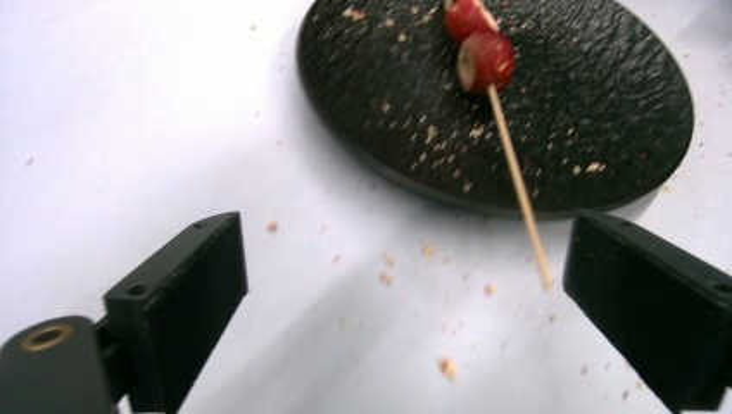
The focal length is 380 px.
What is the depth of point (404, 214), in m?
0.171
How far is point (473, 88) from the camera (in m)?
0.191
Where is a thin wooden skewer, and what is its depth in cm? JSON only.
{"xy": [548, 280], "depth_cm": 15.6}
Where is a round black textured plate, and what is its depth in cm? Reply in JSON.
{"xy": [596, 99], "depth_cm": 20.2}
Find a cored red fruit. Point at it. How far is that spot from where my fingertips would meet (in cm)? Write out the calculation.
Where the fingertips would meet: at (400, 228), depth ≈ 11.2 cm
Cored red fruit: at (485, 64), depth ≈ 18.2 cm
Ahead = object depth - fingertip depth = 18.2 - 11.2 = 7.0 cm
Right of the fingertips ≈ 4.9 cm
Down from the fingertips ≈ -7.6 cm
Straight-line distance = sqrt(ahead^2 + right^2 + down^2) = sqrt(7.0^2 + 4.9^2 + (-7.6)^2) = 11.4 cm
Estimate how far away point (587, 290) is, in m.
0.089
